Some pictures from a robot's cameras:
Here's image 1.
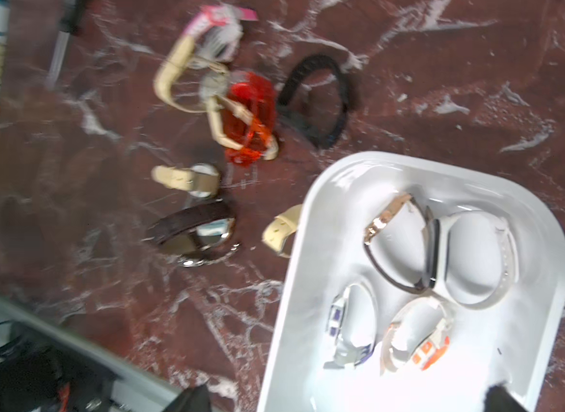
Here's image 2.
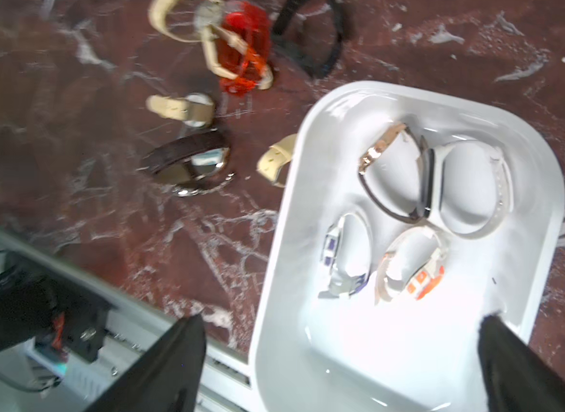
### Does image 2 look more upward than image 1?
no

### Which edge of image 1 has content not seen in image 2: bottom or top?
top

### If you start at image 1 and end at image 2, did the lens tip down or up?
down

